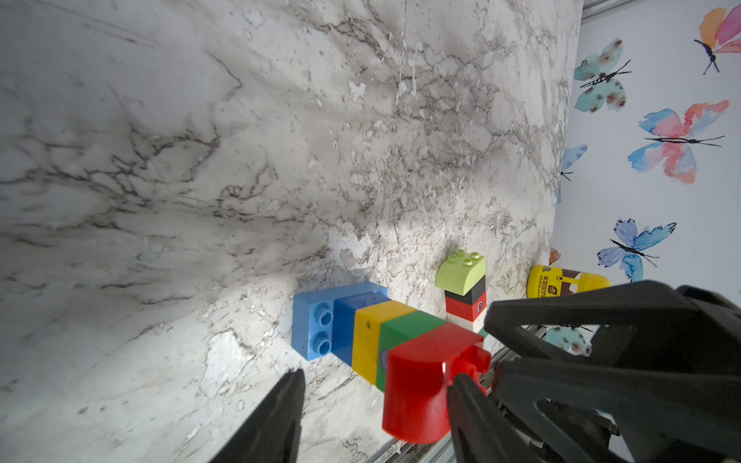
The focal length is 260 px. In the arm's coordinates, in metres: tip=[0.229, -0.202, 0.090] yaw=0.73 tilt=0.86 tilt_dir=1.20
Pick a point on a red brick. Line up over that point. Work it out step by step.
Red brick: at (417, 384)
Spot straight below the gripper: (273, 317)
Offset right in the image ≈ 0.012 m
Offset up in the image ≈ -0.001 m
Image right, in the arm's axes = (cos(yaw), sin(yaw)) = (cos(0.73), sin(0.73)) = (0.745, 0.667)
Image up, in the arm's axes = (-sin(yaw), cos(yaw)) = (-0.667, 0.745)
Move = offset right · image right + offset up · image up = 0.012 · (0.745, 0.667) + (-0.001) · (-0.667, 0.745) = (0.010, 0.007) m
Target = tip + move = (0.229, -0.202) + (0.010, 0.007) = (0.239, -0.195) m
Distance to move = √(0.010² + 0.007²) = 0.012 m
Lined up before moving (within 0.02 m)? 0.012 < 0.02, so yes
